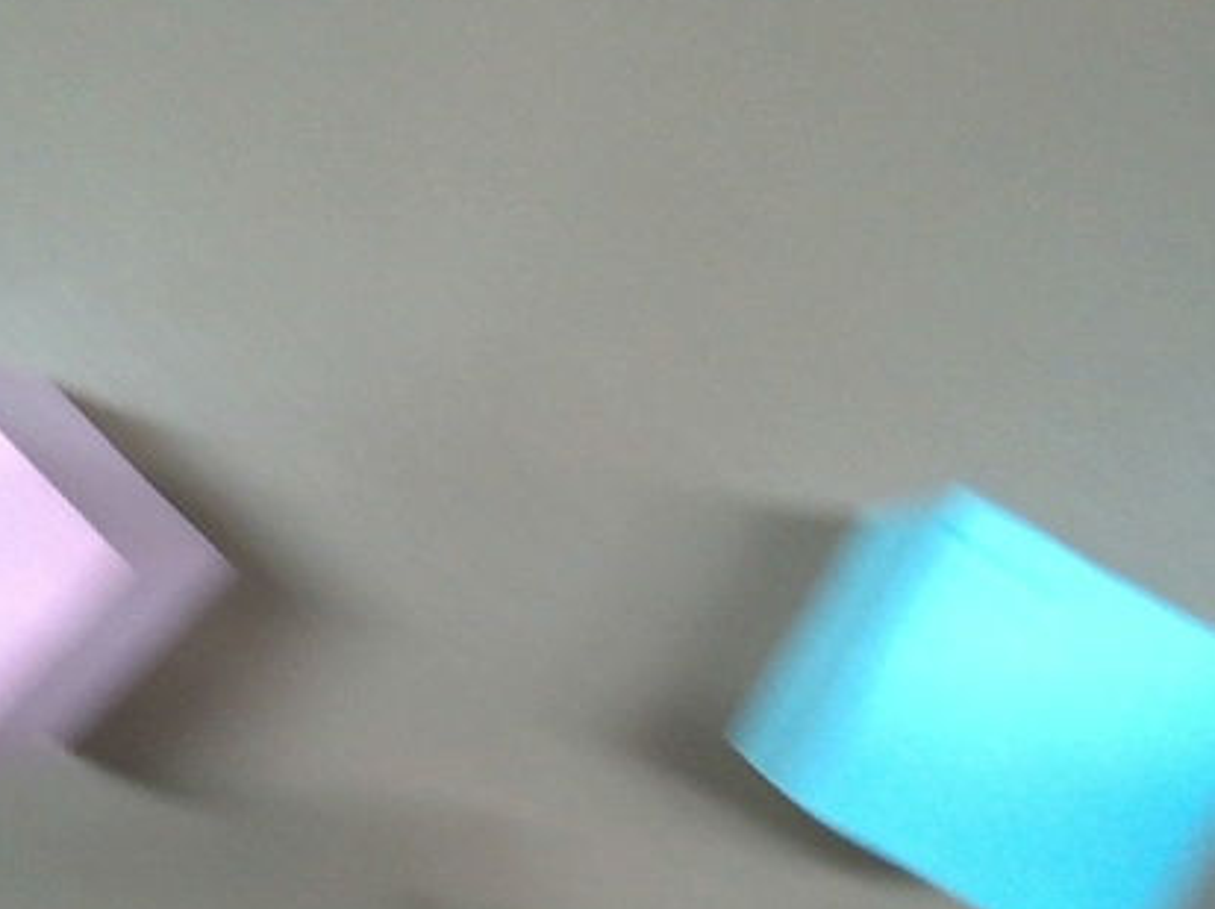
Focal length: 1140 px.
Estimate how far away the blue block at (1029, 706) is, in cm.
18.6
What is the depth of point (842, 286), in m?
0.246
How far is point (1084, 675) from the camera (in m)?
0.183
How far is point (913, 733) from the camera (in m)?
0.186
